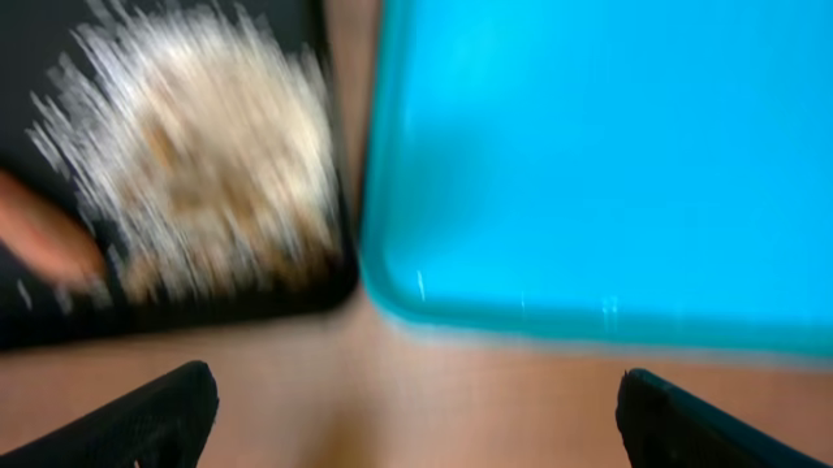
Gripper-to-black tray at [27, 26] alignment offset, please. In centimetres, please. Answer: left by 17.8, up by 7.4
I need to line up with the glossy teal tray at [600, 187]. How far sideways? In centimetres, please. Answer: right by 11.0
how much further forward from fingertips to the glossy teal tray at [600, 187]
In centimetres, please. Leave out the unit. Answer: 17.0
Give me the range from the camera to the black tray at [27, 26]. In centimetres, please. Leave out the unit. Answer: 19.2
